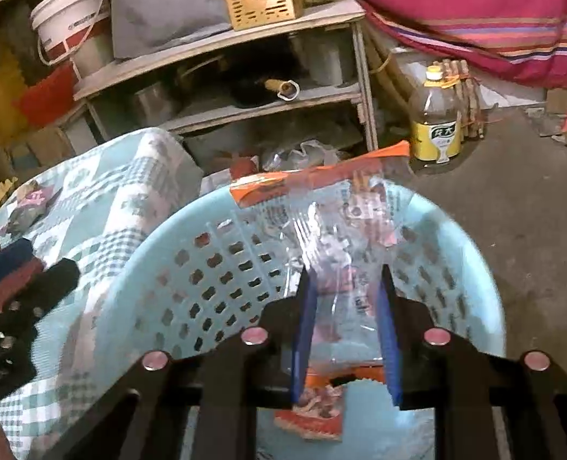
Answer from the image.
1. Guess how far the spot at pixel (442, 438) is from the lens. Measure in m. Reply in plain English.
0.049 m.
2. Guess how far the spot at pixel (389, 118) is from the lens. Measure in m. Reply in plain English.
1.043 m.
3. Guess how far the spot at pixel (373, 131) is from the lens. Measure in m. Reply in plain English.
0.741 m.
